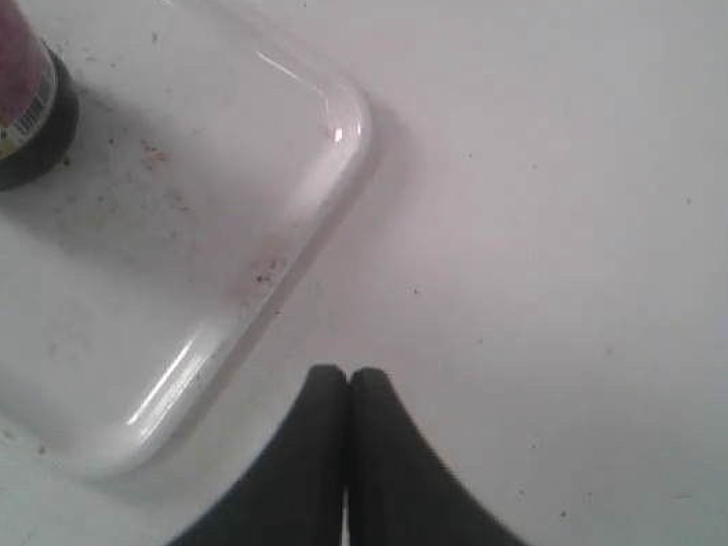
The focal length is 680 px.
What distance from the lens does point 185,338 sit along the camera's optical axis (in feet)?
0.871

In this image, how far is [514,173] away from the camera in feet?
0.980

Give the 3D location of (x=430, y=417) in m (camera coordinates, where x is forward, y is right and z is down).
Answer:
(0.275, 0.027, 0.057)

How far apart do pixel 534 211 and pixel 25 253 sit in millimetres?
209

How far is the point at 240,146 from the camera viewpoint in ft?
0.921

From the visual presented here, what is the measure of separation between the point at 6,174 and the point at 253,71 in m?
0.105

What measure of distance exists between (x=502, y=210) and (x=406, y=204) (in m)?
0.042

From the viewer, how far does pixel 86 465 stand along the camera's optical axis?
254 mm

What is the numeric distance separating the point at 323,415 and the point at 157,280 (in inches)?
7.35

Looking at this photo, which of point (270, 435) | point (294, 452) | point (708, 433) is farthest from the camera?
point (708, 433)

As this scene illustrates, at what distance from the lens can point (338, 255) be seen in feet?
0.924

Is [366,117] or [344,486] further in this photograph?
[366,117]

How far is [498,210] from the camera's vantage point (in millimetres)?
295

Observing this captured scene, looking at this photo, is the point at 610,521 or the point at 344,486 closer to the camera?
the point at 344,486

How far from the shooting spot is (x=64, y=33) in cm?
27.8

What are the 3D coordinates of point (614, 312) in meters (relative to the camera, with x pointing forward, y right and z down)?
(0.294, 0.106, 0.017)

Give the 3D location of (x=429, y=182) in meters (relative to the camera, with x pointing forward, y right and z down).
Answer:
(0.293, 0.028, -0.039)

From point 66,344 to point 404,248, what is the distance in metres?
0.138

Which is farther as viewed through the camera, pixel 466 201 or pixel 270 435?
pixel 466 201

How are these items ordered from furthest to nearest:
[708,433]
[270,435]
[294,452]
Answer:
[708,433]
[270,435]
[294,452]

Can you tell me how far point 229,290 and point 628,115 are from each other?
0.640 feet

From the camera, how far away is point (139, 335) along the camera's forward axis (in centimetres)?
26.4

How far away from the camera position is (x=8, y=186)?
259 millimetres
